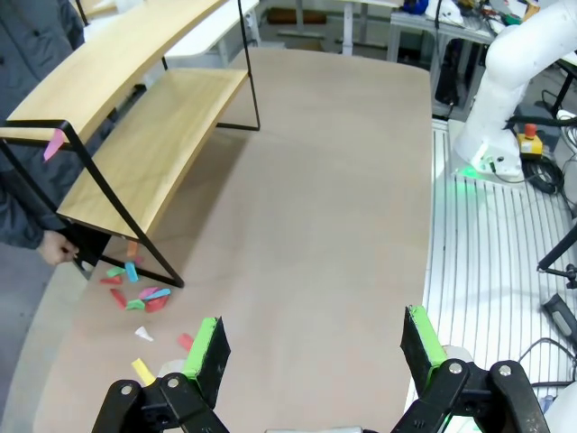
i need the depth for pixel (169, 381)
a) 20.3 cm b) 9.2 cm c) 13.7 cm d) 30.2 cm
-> b
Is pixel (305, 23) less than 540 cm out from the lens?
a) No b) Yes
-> b
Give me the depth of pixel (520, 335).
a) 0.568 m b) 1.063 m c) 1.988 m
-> a
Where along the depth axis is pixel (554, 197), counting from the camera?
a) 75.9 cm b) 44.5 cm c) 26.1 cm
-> a
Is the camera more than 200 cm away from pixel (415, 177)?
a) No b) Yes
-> a
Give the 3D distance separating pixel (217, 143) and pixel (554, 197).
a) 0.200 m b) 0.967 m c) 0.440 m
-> b
